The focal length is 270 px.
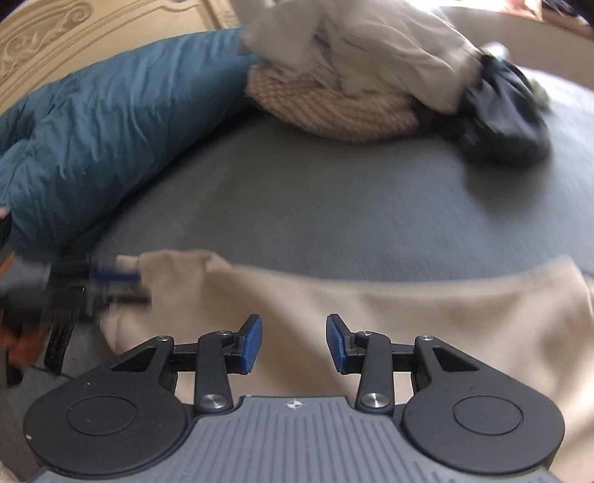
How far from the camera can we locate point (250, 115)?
1.684ft

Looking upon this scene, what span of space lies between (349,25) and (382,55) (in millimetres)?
65

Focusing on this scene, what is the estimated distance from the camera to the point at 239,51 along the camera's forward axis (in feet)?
1.21

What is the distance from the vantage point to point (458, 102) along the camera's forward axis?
27.2cm

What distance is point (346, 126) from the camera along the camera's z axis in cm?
33.5

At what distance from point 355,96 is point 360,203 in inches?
7.48

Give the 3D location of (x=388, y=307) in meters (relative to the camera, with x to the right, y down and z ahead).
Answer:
(0.063, 0.036, 0.179)

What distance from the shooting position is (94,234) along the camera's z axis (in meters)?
0.43

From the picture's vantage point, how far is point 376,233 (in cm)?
23.9

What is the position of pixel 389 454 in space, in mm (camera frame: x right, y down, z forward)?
(18, 38, 40)

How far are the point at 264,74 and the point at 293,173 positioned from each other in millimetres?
184

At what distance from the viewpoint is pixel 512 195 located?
0.21 m

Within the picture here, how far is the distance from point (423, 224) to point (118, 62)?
0.72 m

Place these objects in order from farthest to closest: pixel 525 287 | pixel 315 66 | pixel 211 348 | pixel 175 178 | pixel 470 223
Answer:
1. pixel 175 178
2. pixel 315 66
3. pixel 470 223
4. pixel 525 287
5. pixel 211 348

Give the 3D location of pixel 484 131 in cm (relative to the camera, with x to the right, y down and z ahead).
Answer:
(19.1, -12.5, 21.2)

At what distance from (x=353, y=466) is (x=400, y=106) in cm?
38.9

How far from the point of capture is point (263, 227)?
0.29m

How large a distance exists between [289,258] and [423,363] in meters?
0.19

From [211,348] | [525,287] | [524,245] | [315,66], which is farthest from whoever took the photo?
[315,66]

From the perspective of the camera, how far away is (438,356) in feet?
0.26

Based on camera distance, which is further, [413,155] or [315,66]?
[315,66]

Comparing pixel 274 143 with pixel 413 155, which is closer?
pixel 413 155

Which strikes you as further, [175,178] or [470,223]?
[175,178]
